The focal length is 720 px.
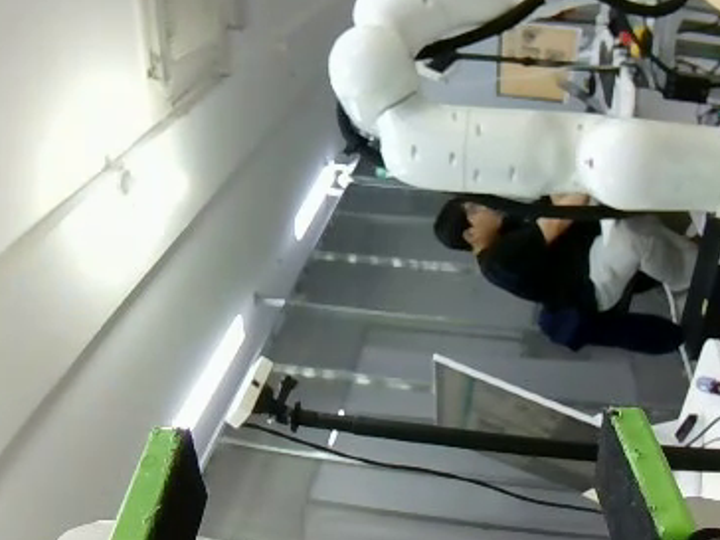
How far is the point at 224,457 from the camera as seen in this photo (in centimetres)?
340.2

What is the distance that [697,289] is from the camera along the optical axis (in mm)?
2283

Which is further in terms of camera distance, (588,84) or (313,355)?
(313,355)

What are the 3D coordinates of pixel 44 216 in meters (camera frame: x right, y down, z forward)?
(-1.035, -0.171, 2.217)

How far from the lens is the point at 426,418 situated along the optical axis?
147.63 inches

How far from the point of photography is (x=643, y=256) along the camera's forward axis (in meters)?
2.648

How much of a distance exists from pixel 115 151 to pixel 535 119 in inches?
83.28

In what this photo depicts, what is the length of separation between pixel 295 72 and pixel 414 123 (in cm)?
381.1

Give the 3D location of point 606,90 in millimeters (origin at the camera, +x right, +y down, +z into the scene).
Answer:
(963, -698, 2656)

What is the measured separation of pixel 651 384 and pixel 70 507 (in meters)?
2.989

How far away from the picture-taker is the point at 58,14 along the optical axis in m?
2.138

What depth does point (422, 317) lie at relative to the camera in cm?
454.6

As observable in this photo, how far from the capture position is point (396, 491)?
324.6 cm

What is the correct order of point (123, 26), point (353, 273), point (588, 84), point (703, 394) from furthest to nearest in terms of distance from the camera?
point (353, 273) > point (588, 84) > point (123, 26) > point (703, 394)

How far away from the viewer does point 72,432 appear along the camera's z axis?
8.059 ft

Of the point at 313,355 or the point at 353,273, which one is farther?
the point at 353,273

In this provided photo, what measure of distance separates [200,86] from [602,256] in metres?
1.955

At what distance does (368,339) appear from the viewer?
4370mm

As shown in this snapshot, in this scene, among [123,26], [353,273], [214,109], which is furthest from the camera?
[353,273]

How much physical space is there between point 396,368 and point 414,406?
352 millimetres

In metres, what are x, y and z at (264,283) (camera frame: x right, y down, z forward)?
(-0.578, 0.085, 4.338)

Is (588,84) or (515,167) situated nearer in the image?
(515,167)

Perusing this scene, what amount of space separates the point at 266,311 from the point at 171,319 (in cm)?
116.0
